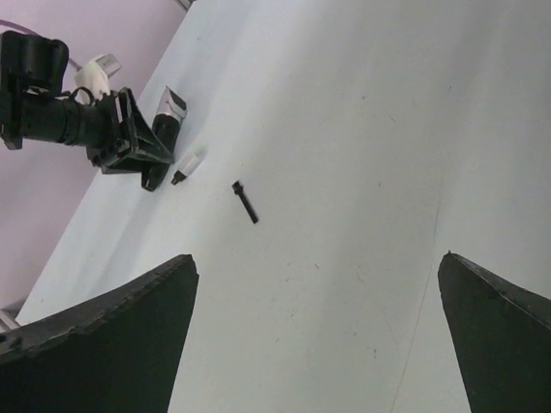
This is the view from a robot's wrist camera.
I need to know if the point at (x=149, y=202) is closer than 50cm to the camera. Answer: nope
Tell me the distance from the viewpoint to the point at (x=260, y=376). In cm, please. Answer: 41.5cm
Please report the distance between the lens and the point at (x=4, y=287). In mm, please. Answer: 807mm
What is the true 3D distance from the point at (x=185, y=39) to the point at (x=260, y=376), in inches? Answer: 26.8in
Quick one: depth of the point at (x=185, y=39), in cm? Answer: 84.8cm
